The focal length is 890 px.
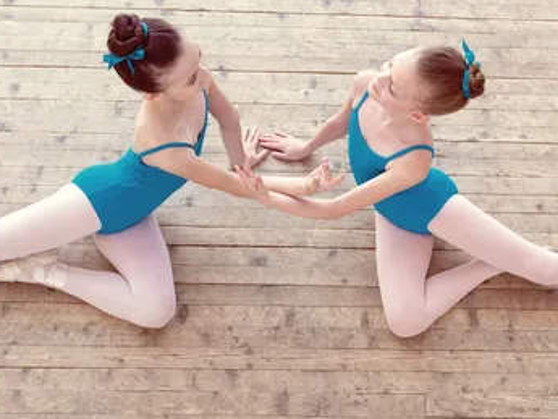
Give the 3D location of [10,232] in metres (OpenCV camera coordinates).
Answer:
(-0.69, 0.06, 2.28)

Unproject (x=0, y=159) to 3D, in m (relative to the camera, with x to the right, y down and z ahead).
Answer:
(-0.83, -0.15, 2.63)

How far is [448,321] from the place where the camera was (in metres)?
2.47

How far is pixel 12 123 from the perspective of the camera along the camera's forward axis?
106 inches

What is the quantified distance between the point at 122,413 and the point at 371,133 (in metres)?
0.96

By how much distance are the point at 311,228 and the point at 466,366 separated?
0.58 m

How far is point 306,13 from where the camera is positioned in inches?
116

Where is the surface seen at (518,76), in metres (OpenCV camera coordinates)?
(0.76, -0.42, 2.88)

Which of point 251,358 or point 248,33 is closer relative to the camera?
point 251,358

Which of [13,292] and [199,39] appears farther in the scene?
[199,39]

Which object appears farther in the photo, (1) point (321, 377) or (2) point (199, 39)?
(2) point (199, 39)

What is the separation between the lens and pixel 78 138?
268 cm

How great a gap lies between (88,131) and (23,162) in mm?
215

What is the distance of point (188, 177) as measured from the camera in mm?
2115

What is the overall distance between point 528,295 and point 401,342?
0.39 meters

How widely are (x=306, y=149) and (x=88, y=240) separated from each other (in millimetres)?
687

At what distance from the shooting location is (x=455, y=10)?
2996 mm

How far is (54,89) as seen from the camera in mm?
2749

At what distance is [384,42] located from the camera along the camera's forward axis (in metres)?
2.91

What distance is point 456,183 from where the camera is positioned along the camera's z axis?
2684 mm

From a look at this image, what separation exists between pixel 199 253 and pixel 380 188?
645 millimetres
